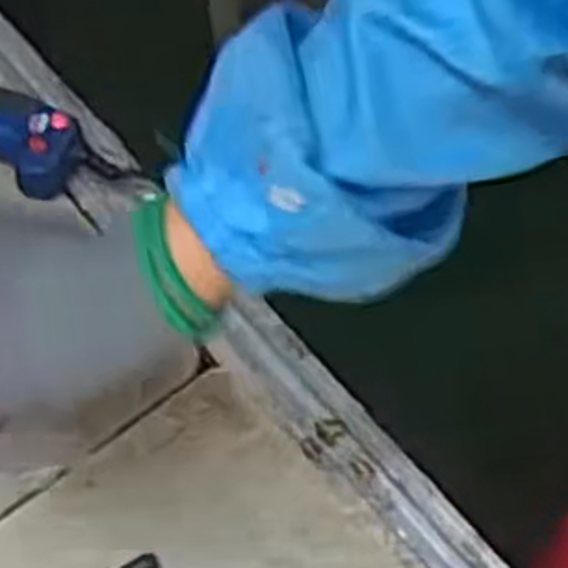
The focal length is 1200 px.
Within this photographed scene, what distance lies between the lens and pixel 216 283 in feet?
1.436

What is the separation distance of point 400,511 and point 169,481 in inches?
4.52

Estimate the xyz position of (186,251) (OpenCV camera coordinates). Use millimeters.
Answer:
(-35, -11, 433)

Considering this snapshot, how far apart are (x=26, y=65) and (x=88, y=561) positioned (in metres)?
0.306

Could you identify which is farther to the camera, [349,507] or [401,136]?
[349,507]

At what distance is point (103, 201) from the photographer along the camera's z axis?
68.7 cm

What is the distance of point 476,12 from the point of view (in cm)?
38.0

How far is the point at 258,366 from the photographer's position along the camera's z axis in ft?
2.047

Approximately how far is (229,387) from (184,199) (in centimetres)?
19.7

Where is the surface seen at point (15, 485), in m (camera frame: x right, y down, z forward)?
(-0.132, 0.099, 0.582)

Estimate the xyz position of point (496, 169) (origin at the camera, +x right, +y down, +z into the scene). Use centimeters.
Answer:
(7.2, -3.8, 41.7)

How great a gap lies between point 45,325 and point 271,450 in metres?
0.178

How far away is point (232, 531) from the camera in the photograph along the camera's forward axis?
57.4 centimetres

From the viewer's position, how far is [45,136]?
0.660 metres

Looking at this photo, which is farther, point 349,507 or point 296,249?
point 349,507

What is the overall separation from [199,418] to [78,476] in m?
0.066

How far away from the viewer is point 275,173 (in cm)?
40.1

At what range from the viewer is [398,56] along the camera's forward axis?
391mm

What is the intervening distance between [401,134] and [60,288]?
144 mm

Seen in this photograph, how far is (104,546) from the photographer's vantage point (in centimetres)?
56.9
